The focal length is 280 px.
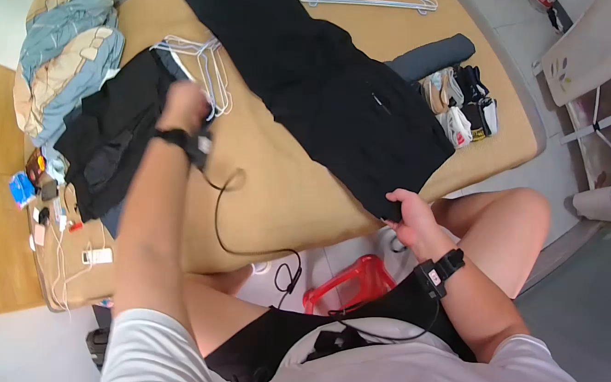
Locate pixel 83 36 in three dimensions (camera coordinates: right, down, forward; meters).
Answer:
(-0.782, -0.555, 0.660)

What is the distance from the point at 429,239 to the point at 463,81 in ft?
1.306

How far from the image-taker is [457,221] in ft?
2.097

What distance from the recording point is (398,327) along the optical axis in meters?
0.432

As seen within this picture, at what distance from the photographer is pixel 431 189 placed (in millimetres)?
592

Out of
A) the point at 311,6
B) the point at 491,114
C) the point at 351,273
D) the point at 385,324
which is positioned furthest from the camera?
the point at 351,273

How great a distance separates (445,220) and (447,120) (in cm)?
27.3

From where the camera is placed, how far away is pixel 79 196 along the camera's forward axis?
0.725m

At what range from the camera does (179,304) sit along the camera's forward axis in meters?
0.310

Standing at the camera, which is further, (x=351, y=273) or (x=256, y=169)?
(x=351, y=273)

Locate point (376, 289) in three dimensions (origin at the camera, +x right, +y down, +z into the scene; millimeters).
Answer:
(195, 264, 715)

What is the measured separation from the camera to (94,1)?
0.639 metres

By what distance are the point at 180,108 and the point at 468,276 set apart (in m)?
0.573

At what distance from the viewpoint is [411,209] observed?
483mm

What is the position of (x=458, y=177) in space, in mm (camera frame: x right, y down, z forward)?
(353, -28, 583)

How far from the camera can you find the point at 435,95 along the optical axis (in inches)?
22.94

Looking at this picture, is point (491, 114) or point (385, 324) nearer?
point (385, 324)

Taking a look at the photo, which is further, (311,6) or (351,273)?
(351,273)

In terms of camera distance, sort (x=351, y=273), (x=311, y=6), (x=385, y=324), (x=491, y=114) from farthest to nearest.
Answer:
1. (x=351, y=273)
2. (x=311, y=6)
3. (x=491, y=114)
4. (x=385, y=324)

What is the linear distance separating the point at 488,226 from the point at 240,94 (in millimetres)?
661

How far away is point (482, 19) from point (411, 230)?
685 mm

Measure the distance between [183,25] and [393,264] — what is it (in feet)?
3.642

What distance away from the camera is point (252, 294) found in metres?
1.144
